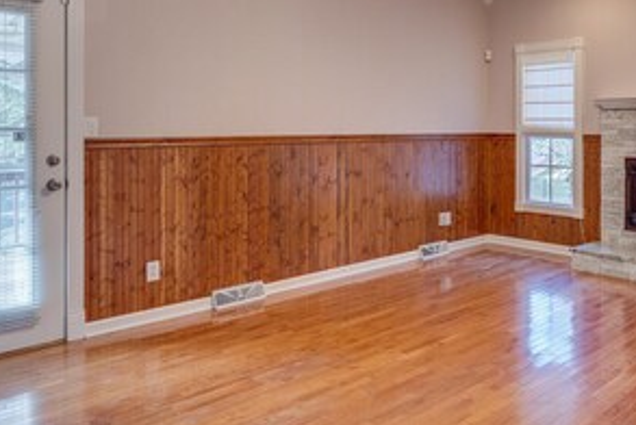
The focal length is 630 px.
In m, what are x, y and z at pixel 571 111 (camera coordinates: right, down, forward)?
(2.42, -0.95, 5.66)

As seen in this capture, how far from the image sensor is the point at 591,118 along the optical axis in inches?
216

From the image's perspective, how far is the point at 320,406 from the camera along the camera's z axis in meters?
3.08

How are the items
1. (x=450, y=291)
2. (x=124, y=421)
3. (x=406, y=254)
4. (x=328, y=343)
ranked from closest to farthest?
(x=124, y=421) → (x=328, y=343) → (x=450, y=291) → (x=406, y=254)

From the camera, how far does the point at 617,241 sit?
5299mm

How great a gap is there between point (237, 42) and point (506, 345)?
2.79 metres

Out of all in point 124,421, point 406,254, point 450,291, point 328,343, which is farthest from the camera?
point 406,254

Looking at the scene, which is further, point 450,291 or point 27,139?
point 450,291

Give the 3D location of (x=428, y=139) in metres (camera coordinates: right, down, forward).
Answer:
(1.07, -0.70, 5.95)

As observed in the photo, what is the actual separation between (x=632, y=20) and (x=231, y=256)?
3.88 metres

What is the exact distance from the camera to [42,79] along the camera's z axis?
3908 millimetres

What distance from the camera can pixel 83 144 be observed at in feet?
13.4

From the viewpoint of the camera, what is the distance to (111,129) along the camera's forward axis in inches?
166

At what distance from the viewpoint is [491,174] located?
6.48m

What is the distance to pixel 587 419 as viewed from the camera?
8.91ft

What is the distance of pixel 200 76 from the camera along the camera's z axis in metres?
4.51

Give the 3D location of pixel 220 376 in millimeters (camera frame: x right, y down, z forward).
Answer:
(-463, 819, 3540)

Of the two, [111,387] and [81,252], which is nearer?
[111,387]

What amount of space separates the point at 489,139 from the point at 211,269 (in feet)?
10.7

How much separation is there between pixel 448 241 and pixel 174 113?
300 centimetres

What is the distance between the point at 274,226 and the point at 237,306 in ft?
2.12

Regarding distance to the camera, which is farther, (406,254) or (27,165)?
(406,254)

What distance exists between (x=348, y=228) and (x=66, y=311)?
85.7 inches
